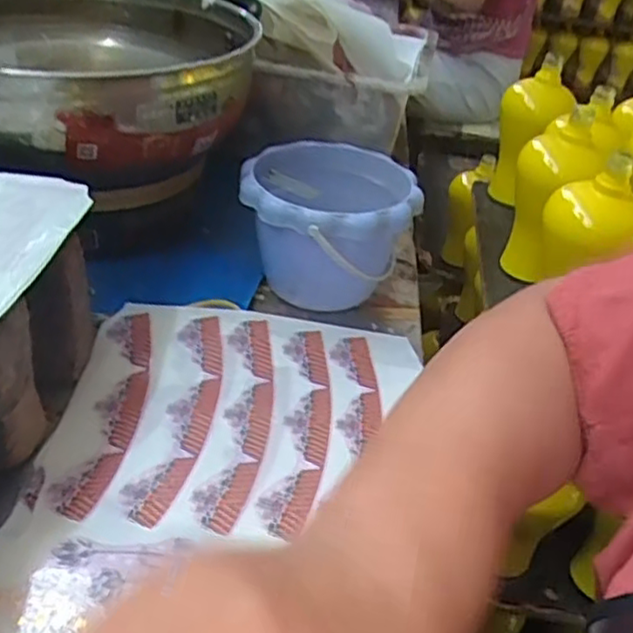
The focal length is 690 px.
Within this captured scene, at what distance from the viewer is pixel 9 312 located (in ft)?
1.321

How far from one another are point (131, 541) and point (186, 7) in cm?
55.1

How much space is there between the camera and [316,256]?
1.852 ft

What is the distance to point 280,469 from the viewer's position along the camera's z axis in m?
0.478

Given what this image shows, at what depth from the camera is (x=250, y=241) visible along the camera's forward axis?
70.7 cm

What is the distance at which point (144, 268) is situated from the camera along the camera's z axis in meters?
0.660

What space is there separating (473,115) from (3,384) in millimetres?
2179

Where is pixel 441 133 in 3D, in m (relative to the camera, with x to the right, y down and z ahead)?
(0.470, -0.687, 2.584)

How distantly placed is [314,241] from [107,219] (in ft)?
0.667

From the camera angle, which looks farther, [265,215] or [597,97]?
[597,97]

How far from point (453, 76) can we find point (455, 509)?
2.097 metres

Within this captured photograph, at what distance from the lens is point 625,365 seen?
0.287 meters

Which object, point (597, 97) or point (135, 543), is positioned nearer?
point (135, 543)

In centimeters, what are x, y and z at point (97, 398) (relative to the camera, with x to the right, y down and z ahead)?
(-16.3, 6.1, 51.2)

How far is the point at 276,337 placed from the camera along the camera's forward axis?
1.909 ft

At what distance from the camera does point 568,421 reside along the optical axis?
0.970ft

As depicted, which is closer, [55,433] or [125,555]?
[125,555]

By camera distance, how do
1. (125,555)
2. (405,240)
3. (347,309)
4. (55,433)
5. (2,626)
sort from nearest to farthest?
(2,626), (125,555), (55,433), (347,309), (405,240)

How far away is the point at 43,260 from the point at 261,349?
203 mm

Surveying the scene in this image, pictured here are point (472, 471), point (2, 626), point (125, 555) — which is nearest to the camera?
point (472, 471)

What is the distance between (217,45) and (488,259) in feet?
1.363

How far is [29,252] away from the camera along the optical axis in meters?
0.418

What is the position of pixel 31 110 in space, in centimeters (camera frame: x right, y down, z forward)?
(-20.4, -14.8, 49.6)
